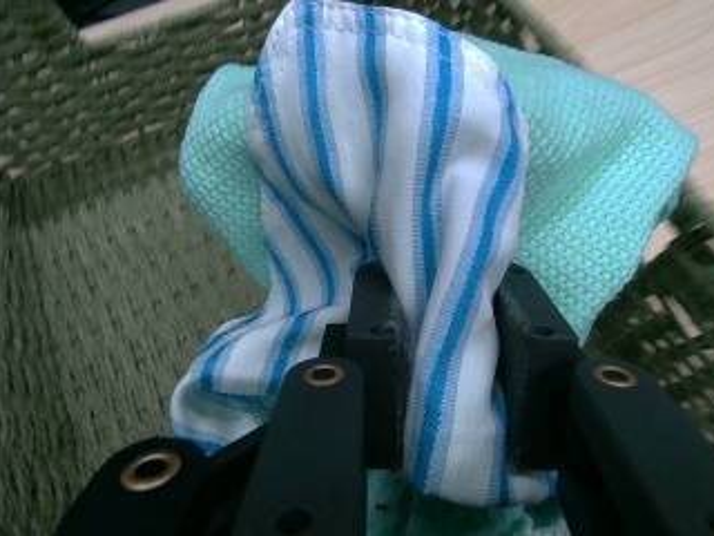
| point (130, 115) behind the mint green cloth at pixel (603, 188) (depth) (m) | 0.198 |
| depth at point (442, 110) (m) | 0.085 |
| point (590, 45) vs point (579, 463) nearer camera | point (579, 463) |
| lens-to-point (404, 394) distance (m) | 0.086 |
